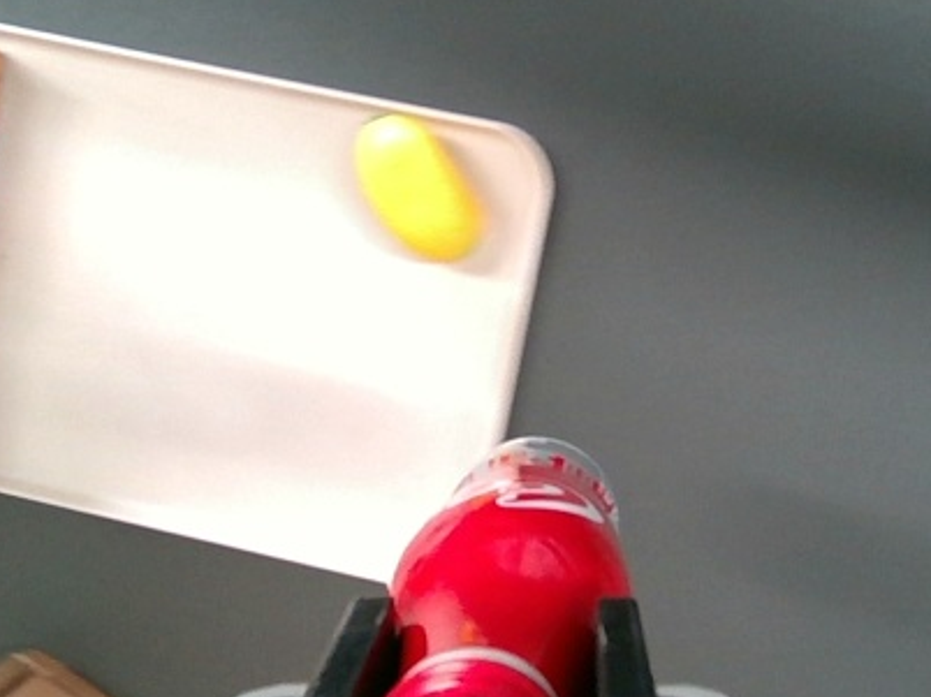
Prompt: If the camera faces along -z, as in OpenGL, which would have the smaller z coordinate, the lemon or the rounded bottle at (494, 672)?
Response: the lemon

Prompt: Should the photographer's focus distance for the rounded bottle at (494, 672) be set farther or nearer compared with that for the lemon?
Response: nearer

